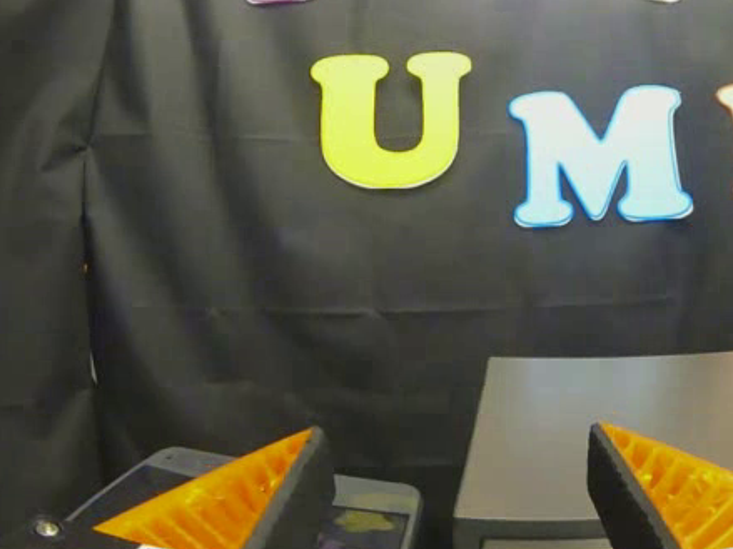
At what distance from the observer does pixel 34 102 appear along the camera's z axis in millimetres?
878

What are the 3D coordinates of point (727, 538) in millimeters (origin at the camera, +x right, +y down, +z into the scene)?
(65, 63, 77)

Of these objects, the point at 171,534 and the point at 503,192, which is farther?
the point at 503,192

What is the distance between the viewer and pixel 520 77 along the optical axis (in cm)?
100.6

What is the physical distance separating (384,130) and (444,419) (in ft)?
2.253

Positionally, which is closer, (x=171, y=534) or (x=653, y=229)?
(x=171, y=534)

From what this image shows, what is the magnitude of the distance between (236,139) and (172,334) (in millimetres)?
466

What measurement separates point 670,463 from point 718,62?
116.1 centimetres

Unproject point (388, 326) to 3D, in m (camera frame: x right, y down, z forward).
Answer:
(0.041, 0.119, 1.089)

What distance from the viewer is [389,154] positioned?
106.4 centimetres

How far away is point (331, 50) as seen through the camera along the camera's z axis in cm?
105.6

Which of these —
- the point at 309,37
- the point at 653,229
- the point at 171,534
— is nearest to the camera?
the point at 171,534

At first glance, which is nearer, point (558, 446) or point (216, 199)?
point (558, 446)

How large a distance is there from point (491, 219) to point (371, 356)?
39.6cm

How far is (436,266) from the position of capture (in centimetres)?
107.1

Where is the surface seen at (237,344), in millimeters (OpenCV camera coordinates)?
(-266, 167, 1095)

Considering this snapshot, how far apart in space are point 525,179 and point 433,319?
36.8 centimetres

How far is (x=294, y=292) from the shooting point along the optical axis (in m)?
1.094

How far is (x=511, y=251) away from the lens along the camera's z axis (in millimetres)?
1043

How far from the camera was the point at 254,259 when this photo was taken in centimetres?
108.8

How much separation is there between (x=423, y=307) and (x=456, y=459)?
38.3cm

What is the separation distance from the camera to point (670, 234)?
95.3cm

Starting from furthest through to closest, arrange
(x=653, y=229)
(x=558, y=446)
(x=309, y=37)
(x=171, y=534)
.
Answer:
(x=309, y=37) > (x=653, y=229) > (x=558, y=446) > (x=171, y=534)
